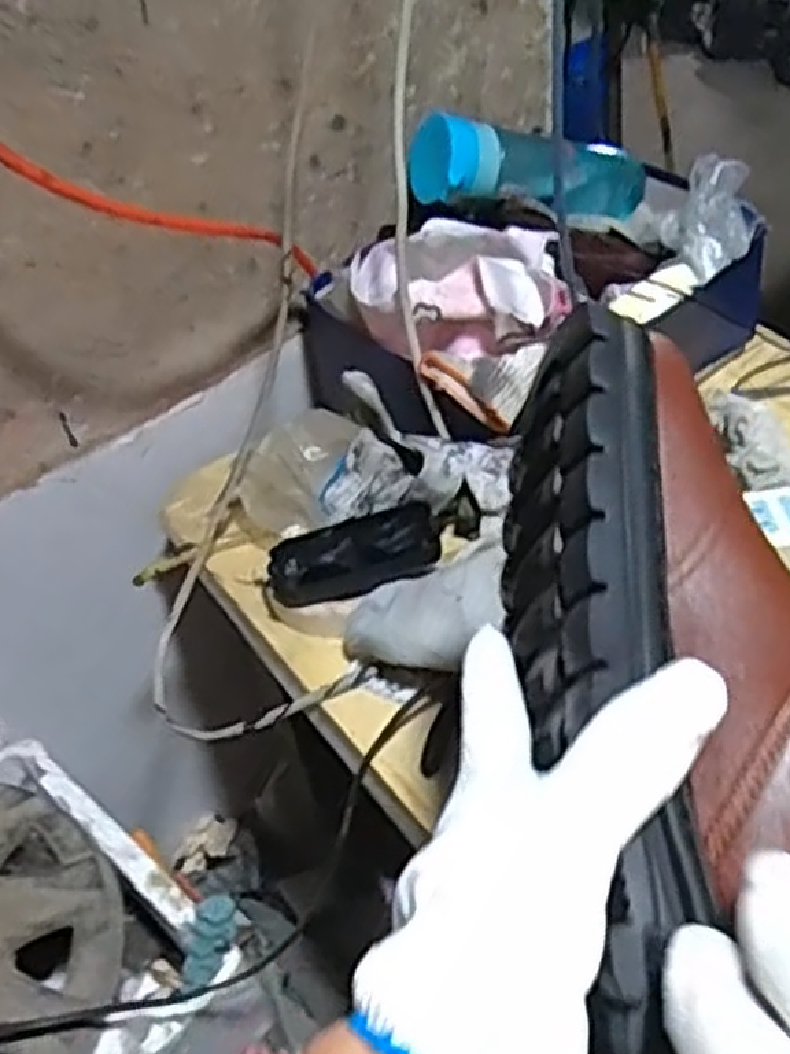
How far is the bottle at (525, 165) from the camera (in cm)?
85.3
